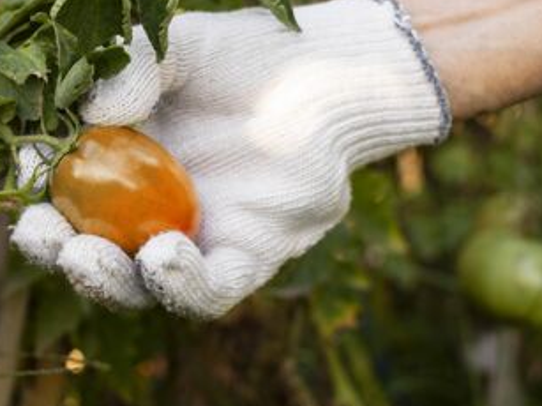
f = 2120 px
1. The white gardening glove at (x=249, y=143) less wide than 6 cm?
Nope
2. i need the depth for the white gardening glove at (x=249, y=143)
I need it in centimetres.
92.6
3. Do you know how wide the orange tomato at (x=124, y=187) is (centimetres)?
4.4
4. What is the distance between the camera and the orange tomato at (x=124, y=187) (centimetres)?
83.2
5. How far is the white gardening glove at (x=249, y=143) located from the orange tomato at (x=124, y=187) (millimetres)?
109
